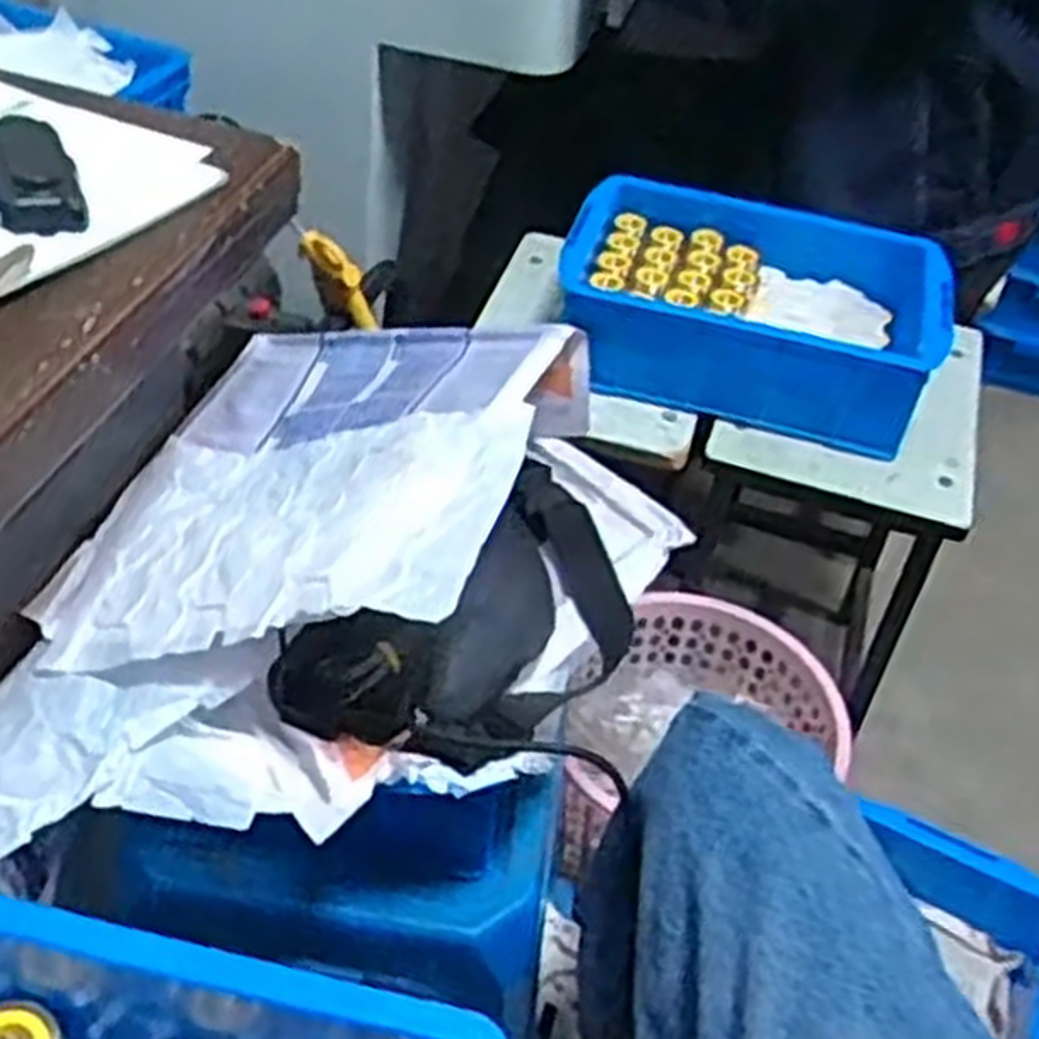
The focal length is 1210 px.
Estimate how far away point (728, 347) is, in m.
1.13
